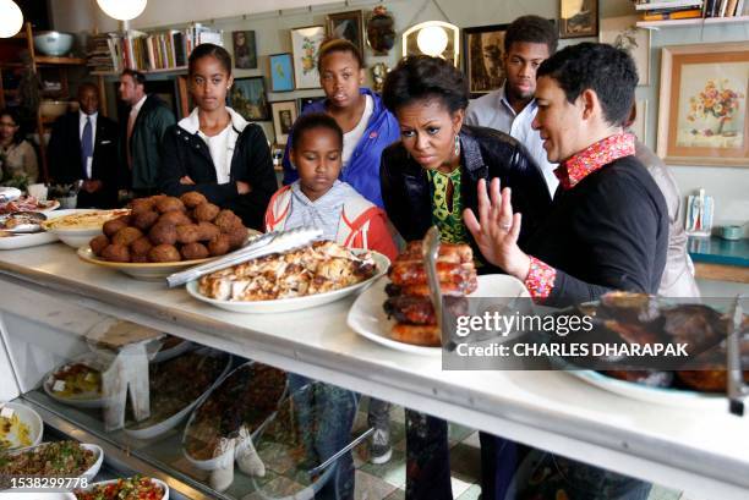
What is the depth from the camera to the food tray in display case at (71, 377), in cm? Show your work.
Opposite edges: (41, 383), (101, 383)
Actual span across the view ≈ 22.9 cm
Apparent span = 101 - 41 = 60 px
Focal length ≈ 620 px
Distance from the camera = focal length × actual span / apparent span = 620 × 22.9 / 60 = 236.6 cm
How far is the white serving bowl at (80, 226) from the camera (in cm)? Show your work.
Opposite edges: (44, 227), (127, 210)
Actual span across the view ≈ 27.1 cm
Apparent span = √((127 - 44)² + (227 - 210)²) = 85 px
Distance from the camera = focal length × actual span / apparent span = 620 × 27.1 / 85 = 197.7 cm
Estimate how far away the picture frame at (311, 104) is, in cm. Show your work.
Opposite edges: (298, 102), (324, 98)
Actual span across the view ≈ 24.4 cm
Apparent span = √((324 - 298)² + (102 - 98)²) = 26 px
Distance from the camera = focal length × actual span / apparent span = 620 × 24.4 / 26 = 581.8 cm
